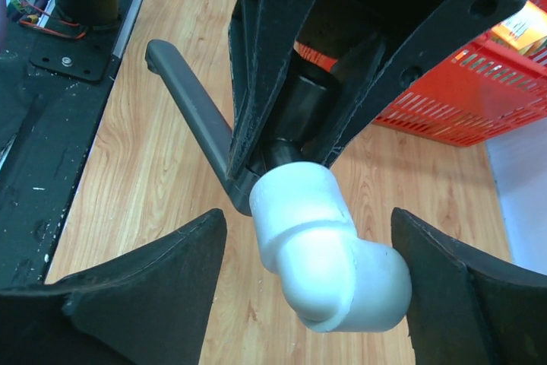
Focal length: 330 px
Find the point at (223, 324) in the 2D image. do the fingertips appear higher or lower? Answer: Higher.
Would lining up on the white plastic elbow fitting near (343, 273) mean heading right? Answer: Yes.
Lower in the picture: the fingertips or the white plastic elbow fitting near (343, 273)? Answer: The white plastic elbow fitting near (343, 273).
